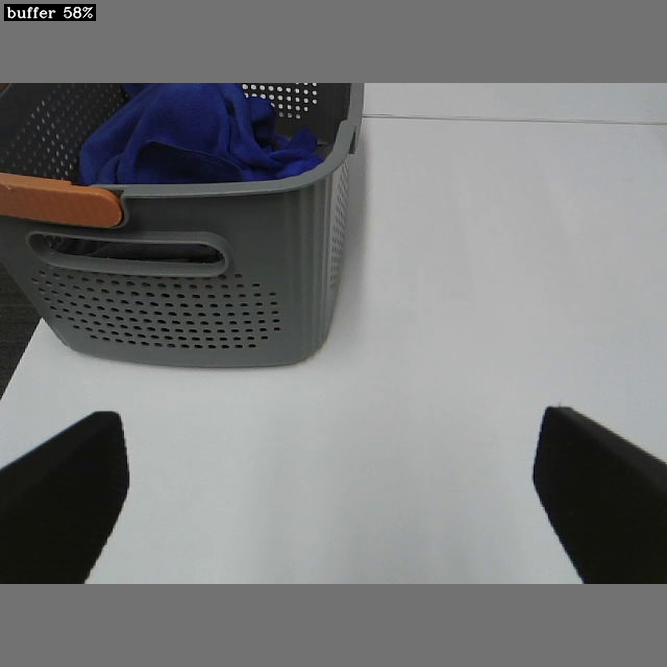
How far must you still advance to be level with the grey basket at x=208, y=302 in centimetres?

~23.2 centimetres

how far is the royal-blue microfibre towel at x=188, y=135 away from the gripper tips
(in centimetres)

~43.5 centimetres

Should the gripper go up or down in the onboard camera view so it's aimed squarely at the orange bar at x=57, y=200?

up

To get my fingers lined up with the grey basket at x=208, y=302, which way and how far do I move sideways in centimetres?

left: 8.1 centimetres

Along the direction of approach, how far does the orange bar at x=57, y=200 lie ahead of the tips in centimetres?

~17.7 centimetres

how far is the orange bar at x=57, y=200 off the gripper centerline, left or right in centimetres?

left: 14.2 centimetres

